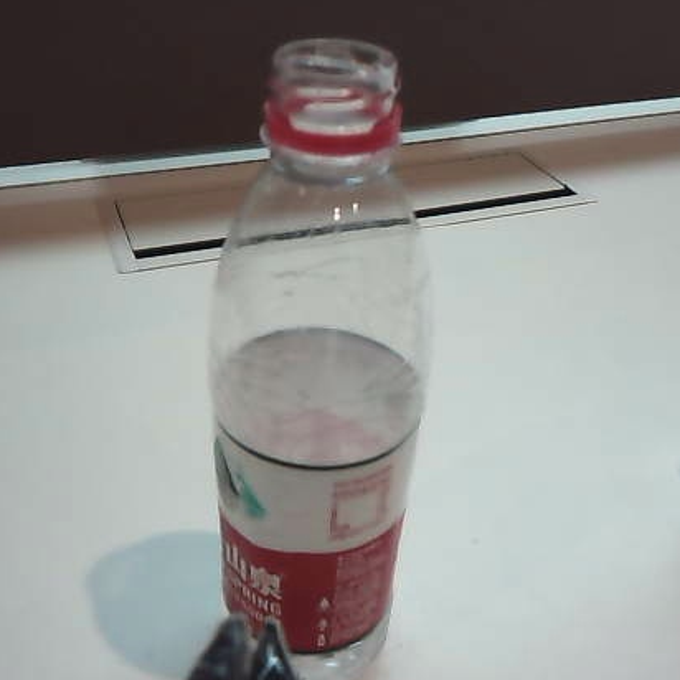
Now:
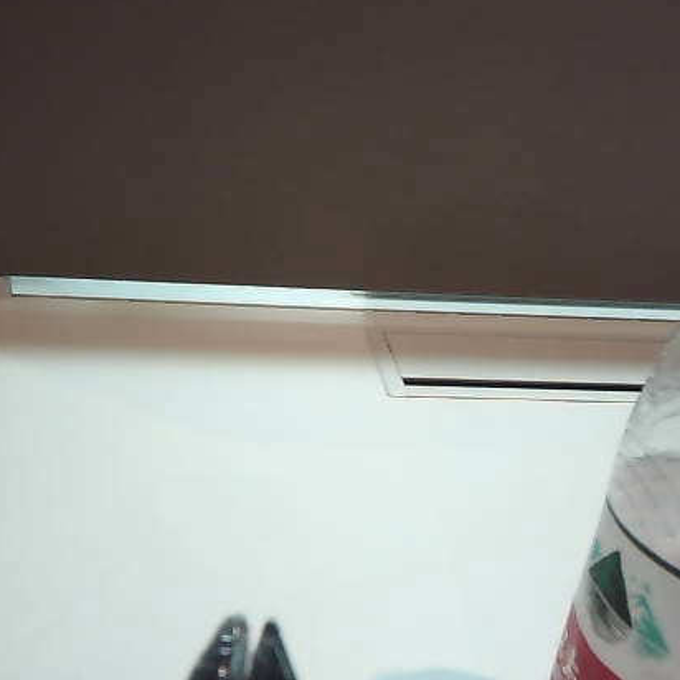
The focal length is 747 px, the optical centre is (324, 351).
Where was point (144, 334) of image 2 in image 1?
out of view
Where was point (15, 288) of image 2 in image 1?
out of view
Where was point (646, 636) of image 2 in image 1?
[249, 503]
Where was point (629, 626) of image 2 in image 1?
[237, 496]
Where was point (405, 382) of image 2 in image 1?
[135, 255]
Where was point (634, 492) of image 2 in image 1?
[218, 391]
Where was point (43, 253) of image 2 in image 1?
out of view
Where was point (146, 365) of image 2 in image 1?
out of view
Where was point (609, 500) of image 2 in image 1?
[212, 393]
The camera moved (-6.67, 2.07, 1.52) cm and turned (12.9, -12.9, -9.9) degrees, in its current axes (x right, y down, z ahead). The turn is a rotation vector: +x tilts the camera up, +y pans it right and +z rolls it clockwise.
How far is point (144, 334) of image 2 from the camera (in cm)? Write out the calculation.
In image 1: out of view, so can't triangulate
Estimated depth ≈ 57.5 cm
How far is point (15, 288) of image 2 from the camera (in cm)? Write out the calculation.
In image 1: out of view, so can't triangulate
Estimated depth ≈ 61.9 cm
